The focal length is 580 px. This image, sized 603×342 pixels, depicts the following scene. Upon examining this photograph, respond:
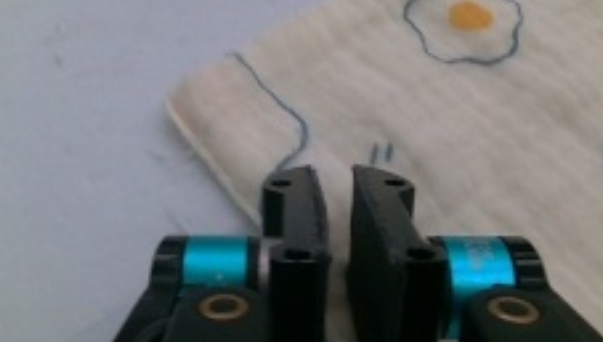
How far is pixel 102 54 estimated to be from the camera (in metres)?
0.145

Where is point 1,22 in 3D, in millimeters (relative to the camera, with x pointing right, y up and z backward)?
(-83, 41, -155)

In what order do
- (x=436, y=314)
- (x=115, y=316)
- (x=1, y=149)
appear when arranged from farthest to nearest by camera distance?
1. (x=1, y=149)
2. (x=115, y=316)
3. (x=436, y=314)

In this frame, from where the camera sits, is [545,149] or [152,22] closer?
[545,149]

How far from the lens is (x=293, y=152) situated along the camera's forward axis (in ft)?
0.377

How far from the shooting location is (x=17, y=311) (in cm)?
11.0

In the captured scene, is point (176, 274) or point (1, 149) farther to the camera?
point (1, 149)

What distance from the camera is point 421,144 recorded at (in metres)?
0.122

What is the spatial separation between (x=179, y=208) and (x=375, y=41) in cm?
6.1

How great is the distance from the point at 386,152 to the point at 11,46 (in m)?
0.103

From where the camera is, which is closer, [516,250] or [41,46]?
[516,250]

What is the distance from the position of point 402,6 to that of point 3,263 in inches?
4.28

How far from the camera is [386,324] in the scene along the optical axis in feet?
0.252

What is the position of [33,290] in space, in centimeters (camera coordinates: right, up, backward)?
(-5.4, -2.4, -11.2)

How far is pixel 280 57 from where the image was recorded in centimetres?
13.9

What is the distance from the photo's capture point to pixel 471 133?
0.123 metres

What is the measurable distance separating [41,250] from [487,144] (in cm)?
9.5

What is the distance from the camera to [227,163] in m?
0.124

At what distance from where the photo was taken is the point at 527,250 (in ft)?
0.256

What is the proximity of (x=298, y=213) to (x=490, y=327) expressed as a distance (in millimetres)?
31

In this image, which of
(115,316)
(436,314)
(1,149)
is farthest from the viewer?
(1,149)

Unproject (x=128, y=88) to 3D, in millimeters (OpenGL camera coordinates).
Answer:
(-42, 20, -138)

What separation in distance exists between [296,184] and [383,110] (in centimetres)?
4.3
